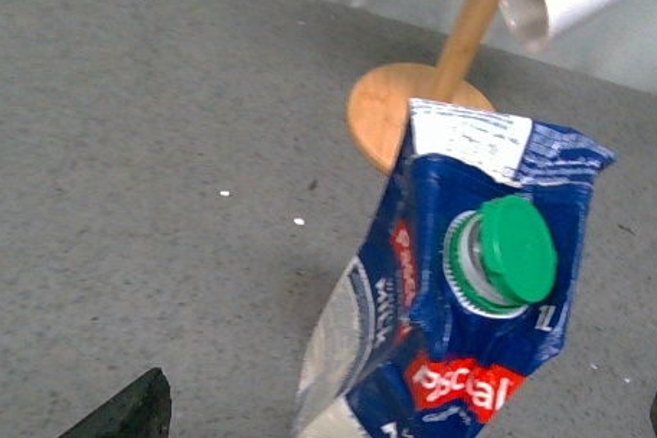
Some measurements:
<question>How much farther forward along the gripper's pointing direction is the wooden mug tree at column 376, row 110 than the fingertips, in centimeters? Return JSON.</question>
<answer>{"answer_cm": 37.7}</answer>
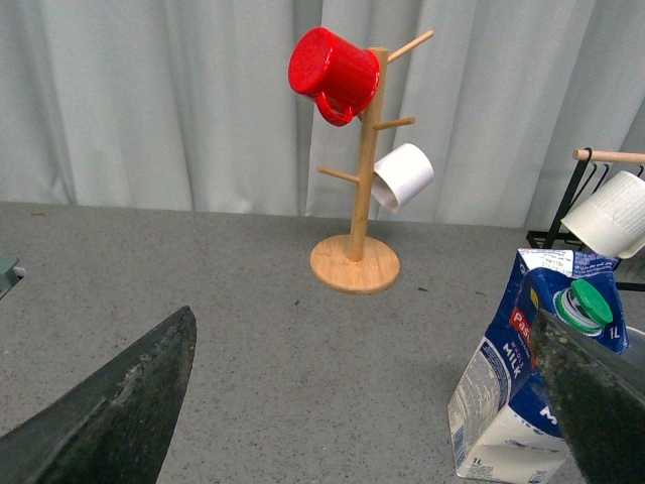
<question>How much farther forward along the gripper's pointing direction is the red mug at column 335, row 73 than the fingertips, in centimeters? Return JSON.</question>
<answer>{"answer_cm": 33.5}</answer>
